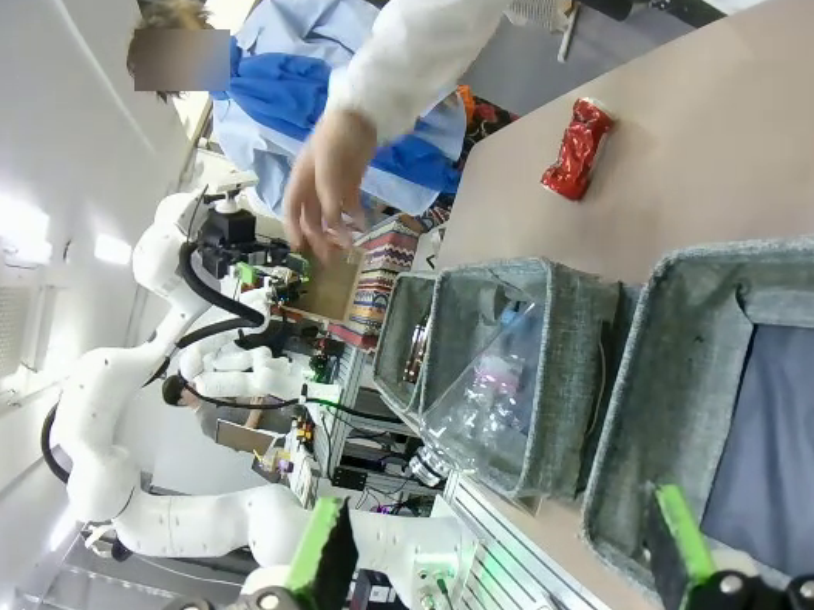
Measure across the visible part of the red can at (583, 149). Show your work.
Real size ≈ 4.5 cm
Opposite edges: (563, 141), (597, 156)
Apparent size = √((597 − 563)² + (156 − 141)²) = 37 px
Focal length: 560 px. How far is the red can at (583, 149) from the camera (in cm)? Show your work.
Depth = focal length × real size ÷ apparent size = 560 × 4.5 ÷ 37 = 68.1 cm
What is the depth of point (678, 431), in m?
0.409
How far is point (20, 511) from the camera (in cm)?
268.2
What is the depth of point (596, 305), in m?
0.490
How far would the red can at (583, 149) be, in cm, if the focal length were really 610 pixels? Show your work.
Depth = focal length × real size ÷ apparent size = 610 × 4.5 ÷ 37 = 74.2 cm
